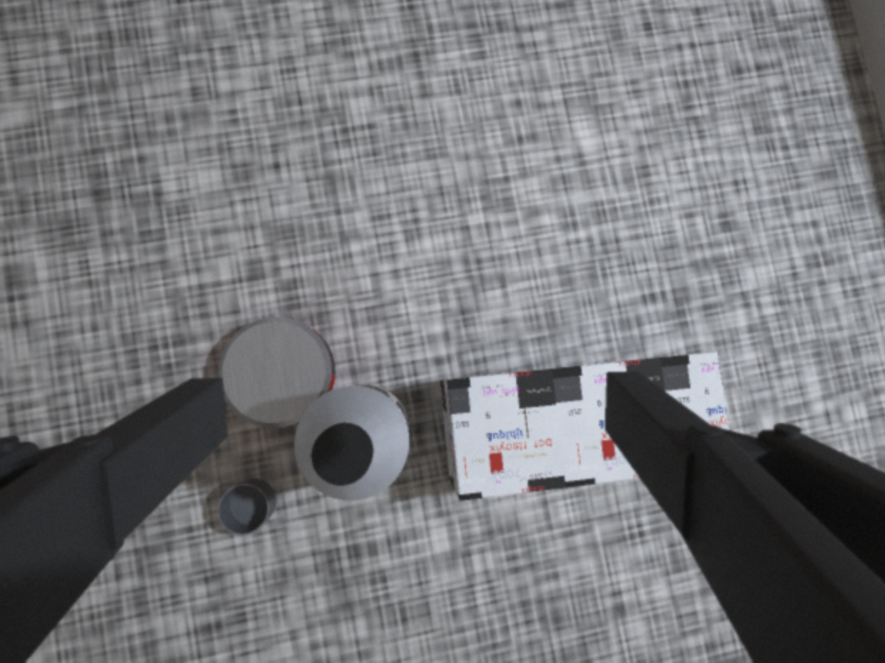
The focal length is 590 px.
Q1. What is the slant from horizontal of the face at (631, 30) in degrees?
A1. 0°

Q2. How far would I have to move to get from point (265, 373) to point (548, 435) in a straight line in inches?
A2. 8 in

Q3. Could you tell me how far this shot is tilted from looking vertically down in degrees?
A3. 6°

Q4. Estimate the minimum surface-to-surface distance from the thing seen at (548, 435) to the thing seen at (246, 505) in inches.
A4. 5 in

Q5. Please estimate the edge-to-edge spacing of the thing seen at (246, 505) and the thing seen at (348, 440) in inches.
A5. 2 in

